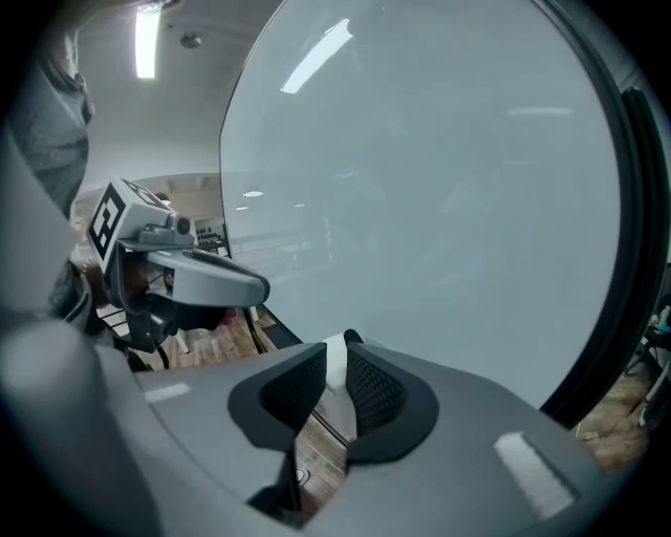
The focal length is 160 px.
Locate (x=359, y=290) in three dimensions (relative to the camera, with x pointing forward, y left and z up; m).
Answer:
(0.161, -0.023, -0.025)

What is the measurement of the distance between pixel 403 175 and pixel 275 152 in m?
0.224

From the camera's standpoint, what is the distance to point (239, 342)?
1568 mm

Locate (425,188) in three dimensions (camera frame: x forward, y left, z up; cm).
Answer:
(8.8, -5.7, 5.0)

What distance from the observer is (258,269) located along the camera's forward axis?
435 mm

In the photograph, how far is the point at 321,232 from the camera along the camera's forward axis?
18.2 centimetres

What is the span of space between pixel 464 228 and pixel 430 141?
5.8 centimetres

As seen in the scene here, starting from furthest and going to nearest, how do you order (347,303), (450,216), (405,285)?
(347,303), (405,285), (450,216)

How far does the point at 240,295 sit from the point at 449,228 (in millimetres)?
157

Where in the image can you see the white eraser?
[337,361]

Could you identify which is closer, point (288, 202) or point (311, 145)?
point (311, 145)

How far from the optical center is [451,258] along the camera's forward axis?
0.088m

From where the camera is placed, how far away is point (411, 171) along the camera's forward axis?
9.1 cm

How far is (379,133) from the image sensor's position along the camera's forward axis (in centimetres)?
9.7

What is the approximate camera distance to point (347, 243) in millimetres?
155

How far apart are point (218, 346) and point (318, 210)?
7.094 ft

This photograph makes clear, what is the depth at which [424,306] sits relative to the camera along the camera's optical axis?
0.364ft

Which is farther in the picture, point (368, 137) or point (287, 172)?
point (287, 172)
